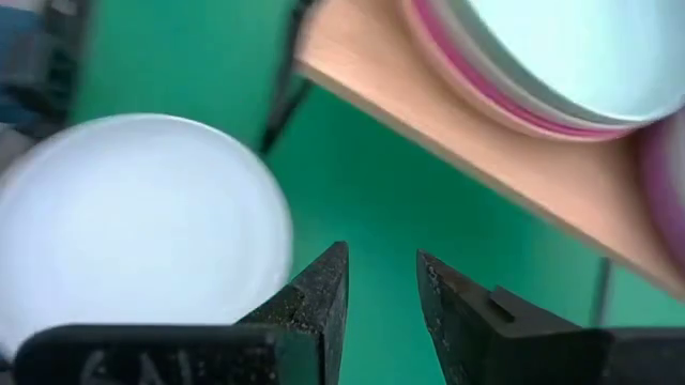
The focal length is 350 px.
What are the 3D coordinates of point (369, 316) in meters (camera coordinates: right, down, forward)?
(0.023, 0.104, 0.298)

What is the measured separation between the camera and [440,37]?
15.9cm

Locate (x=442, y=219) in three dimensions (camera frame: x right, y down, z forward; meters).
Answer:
(0.098, 0.024, 0.341)

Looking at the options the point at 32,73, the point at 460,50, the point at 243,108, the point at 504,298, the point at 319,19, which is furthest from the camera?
the point at 243,108

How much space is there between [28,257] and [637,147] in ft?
1.388

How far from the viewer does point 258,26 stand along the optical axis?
341 millimetres

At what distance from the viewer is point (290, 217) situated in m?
0.302

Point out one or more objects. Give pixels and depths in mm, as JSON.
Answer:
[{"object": "shelf", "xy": [514, 160], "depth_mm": 205}, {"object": "whitish plate", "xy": [130, 235], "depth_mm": 262}]

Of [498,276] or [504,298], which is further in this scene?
[498,276]

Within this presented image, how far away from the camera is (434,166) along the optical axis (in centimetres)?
35.5

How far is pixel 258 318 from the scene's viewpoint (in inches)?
2.44

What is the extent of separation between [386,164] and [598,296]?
279mm

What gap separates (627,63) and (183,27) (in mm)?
345

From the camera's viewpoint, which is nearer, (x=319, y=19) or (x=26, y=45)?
(x=319, y=19)

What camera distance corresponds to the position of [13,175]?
0.763 ft

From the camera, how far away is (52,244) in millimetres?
245

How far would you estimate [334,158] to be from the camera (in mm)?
327

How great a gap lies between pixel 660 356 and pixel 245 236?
0.897 ft
